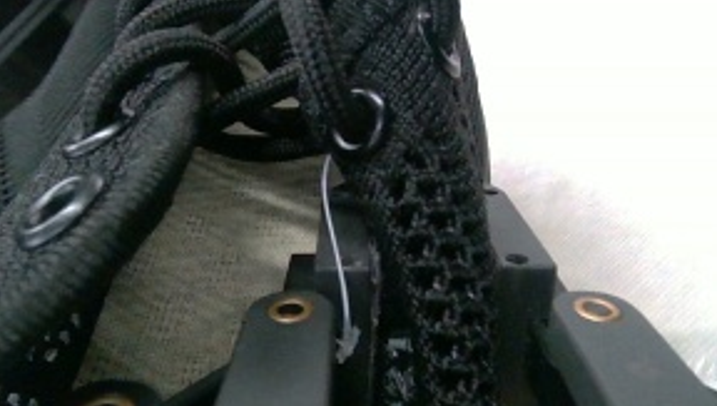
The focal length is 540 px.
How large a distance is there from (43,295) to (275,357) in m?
0.027

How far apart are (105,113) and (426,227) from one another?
0.049 m

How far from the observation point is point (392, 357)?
77mm

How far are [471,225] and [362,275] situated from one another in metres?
0.017

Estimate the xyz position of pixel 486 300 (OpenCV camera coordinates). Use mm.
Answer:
(18, 14, 76)

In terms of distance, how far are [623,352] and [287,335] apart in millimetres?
42

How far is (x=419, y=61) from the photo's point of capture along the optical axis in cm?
8.1

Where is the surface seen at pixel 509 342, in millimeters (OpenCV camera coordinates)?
(22, 20, 79)

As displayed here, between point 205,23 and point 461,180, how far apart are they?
46 mm

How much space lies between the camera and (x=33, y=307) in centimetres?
6.0

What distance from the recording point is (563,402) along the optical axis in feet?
0.226

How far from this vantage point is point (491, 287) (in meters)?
0.077

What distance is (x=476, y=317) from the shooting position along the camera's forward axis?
0.075 m

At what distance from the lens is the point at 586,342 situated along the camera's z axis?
0.222 feet

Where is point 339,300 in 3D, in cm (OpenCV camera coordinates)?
(-0.3, 1.4, 7.8)

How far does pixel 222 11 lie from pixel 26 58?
1339 mm

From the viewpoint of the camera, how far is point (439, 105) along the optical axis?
80mm

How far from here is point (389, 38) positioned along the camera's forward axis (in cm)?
8.1
